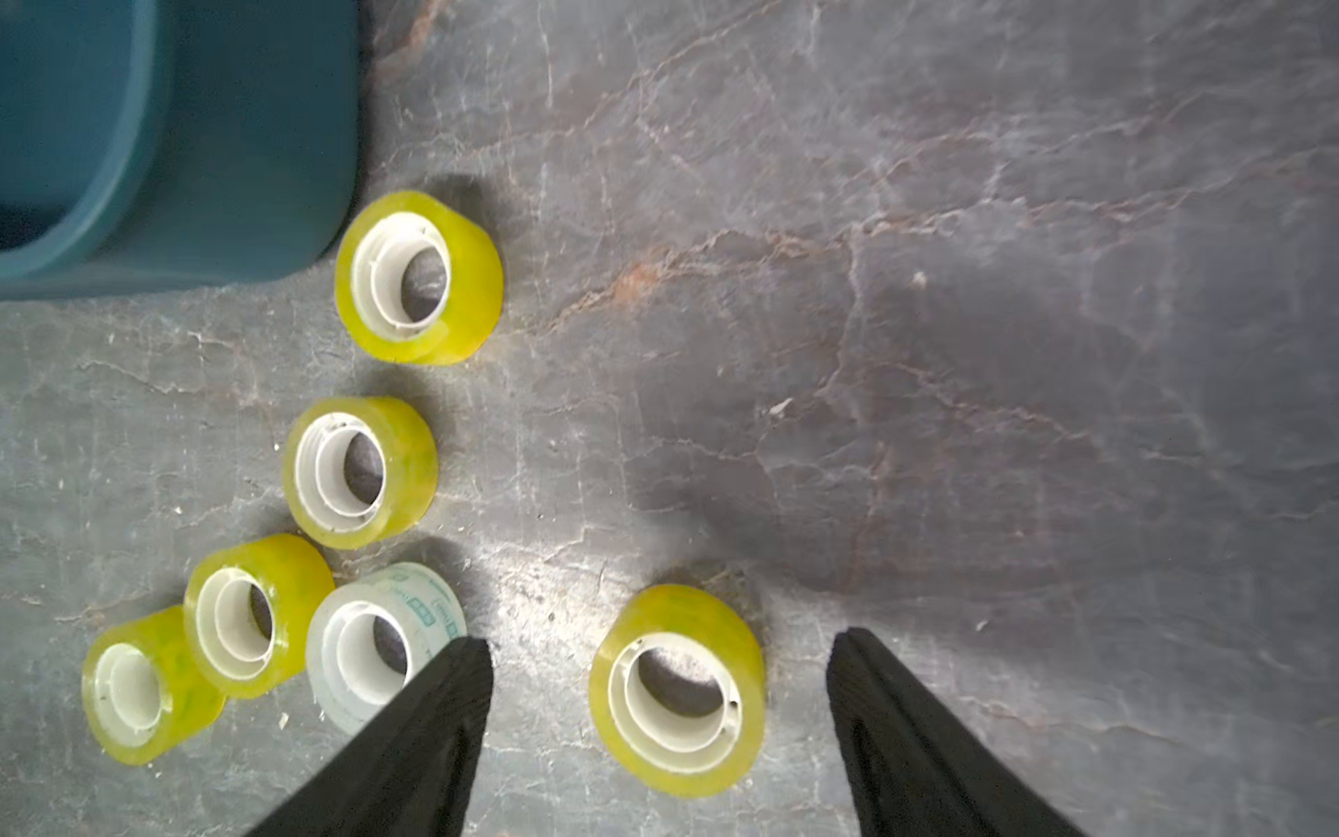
How much is the width of the tape roll at <690, 757>, in centimeters?

approx. 4.8 cm

Distance from the yellow roll at <406, 224> to the tape roll at <690, 757>, in centimeters?

approx. 16.6 cm

What does the yellow roll at <406, 224> measure across, in centimeters?

approx. 5.2 cm

